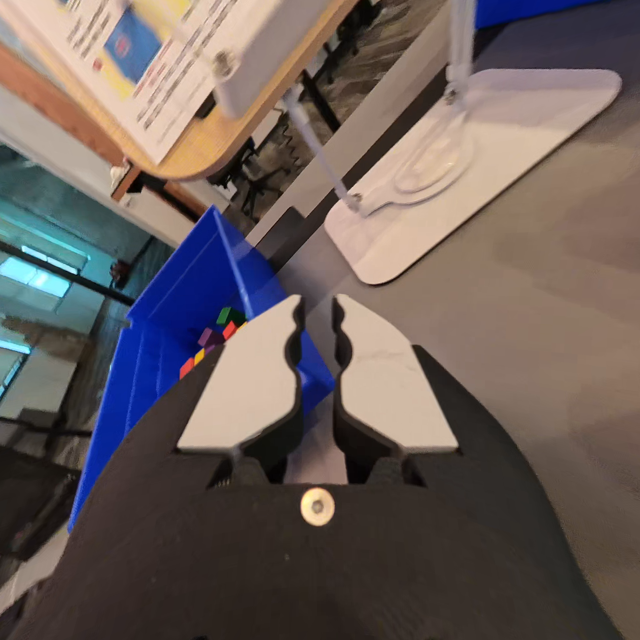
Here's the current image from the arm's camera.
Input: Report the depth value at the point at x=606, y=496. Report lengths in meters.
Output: 0.11
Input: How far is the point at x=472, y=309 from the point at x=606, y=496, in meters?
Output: 0.11
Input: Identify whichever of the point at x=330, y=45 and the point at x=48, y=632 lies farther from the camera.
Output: point at x=330, y=45
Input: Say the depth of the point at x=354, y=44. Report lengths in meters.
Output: 3.08
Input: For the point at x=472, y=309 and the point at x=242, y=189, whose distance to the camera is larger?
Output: point at x=242, y=189
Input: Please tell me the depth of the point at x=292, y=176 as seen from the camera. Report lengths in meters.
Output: 2.71
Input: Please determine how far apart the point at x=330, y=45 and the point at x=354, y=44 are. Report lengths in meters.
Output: 0.56
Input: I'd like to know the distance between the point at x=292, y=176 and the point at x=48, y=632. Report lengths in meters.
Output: 3.07
